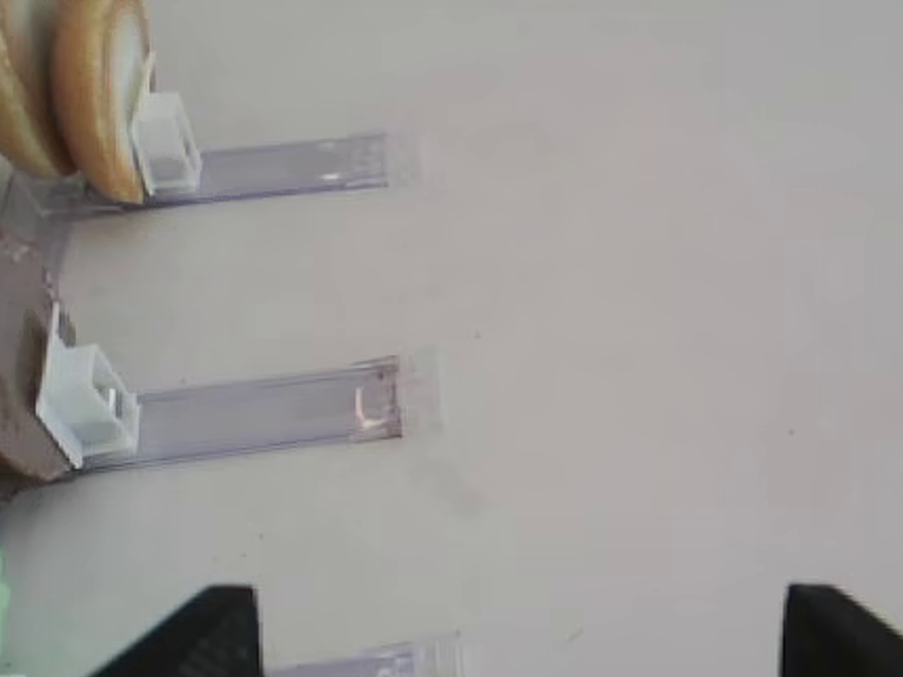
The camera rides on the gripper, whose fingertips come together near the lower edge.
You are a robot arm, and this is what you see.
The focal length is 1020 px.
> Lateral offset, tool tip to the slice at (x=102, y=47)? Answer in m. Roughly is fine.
From here, 0.15 metres to the left.
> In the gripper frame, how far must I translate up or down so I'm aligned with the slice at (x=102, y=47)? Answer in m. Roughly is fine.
You'd move 0.06 metres up.
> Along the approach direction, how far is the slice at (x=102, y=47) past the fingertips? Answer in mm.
The slice at (x=102, y=47) is 286 millimetres ahead.
